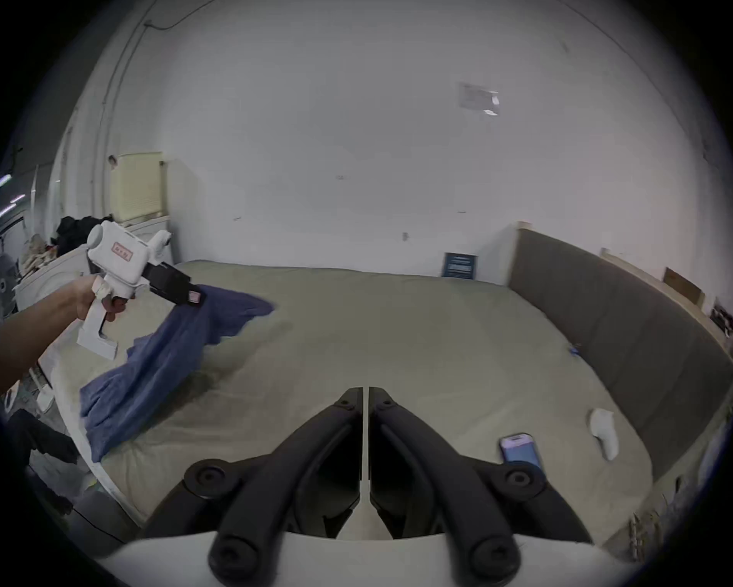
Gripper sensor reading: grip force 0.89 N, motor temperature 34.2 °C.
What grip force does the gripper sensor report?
The gripper sensor reports a grip force of 0.89 N.
Is the olive bed at (399, 337) or point (246, 180) the nearer one?
The olive bed at (399, 337)
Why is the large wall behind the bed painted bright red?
The wall behind the bed is not red; it is white.
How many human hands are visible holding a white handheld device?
One hand.
Does the gap between the lens and point (425, 384) exceed 70 centimeters?
Nope
Check: the phone at (520, 447) nearer than 50 centimeters to camera?
Yep
camera to point (388, 412) distance pls
Use cm. No need to be exact.
Roughly 8 centimeters
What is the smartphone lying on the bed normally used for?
It is normally used for making calls, sending messages and running applications.
